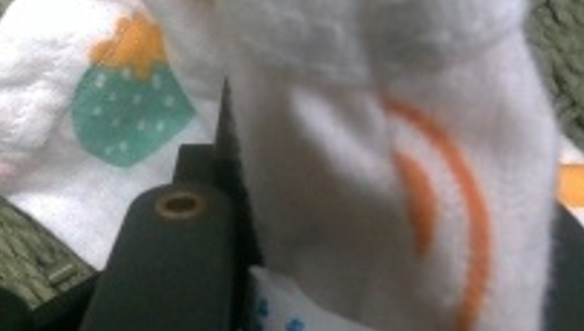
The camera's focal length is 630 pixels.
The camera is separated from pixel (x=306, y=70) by 6cm.
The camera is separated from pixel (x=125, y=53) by 10cm.
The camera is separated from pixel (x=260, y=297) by 7cm.
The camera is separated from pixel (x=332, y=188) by 6cm.
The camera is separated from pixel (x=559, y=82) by 14cm.
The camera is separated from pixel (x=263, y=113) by 6cm.
